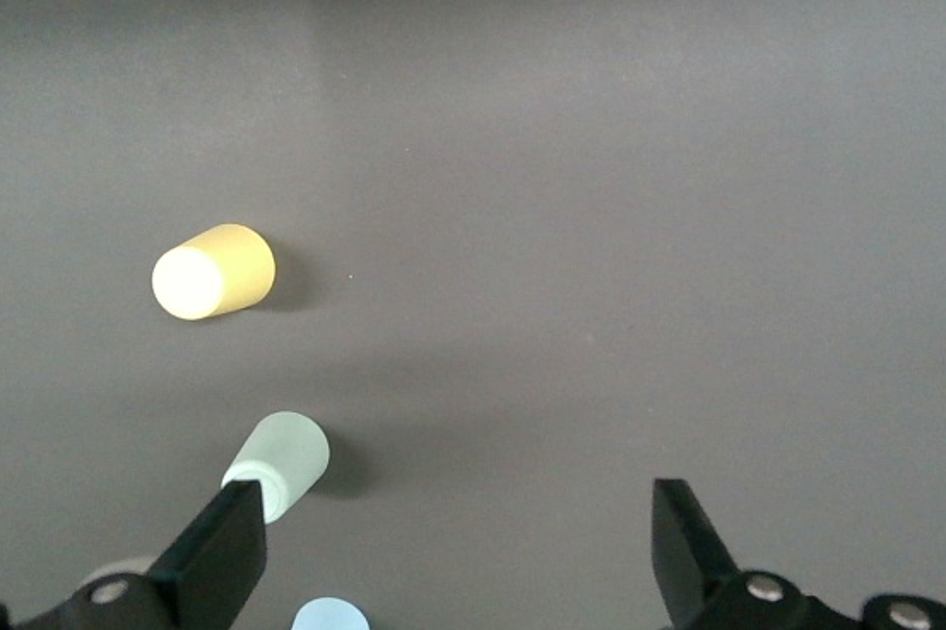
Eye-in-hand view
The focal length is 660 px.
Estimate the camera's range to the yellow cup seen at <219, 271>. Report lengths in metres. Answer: about 0.510 metres
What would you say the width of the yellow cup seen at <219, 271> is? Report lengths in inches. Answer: about 2.6 inches
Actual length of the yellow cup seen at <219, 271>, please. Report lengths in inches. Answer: about 4.1 inches
